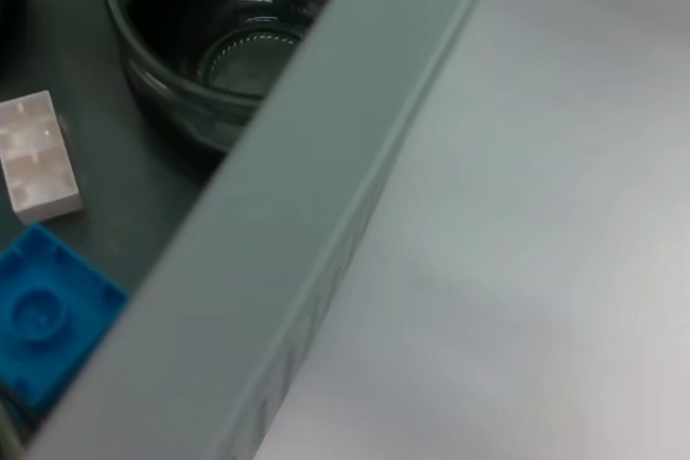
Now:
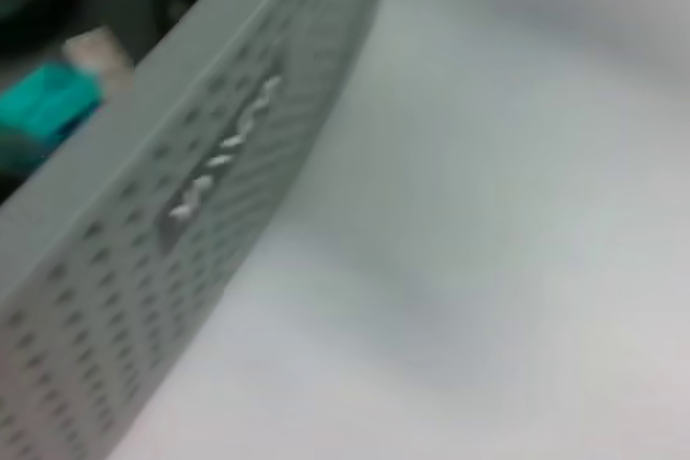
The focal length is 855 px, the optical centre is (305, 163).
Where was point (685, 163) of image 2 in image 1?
out of view
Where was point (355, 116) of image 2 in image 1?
[412, 195]
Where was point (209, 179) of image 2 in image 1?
out of view
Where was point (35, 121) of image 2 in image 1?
out of view
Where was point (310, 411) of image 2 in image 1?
out of view
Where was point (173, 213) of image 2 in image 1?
out of view
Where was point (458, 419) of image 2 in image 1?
out of view
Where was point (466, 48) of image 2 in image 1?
[567, 79]
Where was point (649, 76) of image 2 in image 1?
out of view
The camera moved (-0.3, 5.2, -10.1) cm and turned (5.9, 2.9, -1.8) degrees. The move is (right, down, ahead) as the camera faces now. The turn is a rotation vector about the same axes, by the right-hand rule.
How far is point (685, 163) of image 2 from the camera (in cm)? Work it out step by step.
Match in image 1: out of view, so can't triangulate
Depth ≈ 33.9 cm
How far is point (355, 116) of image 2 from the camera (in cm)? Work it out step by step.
Match in image 1: (412, 195)
Lens distortion: small
Corrected for the turn = (412, 195) rotated by (-5.9, -2.9, 1.8) degrees = (367, 286)
Parallax in y = 286 − 116 = 170 px
Pixels from centre = 286 − 163 = 123 px
Depth = (focal length × move down − pixels from centre × move ahead) / parallax = (855 × 5.2 − 123 × (-10.1)) / 170 = (4446 − (-1242.3)) / 170 = 5688.3 / 170 = 33.5 cm
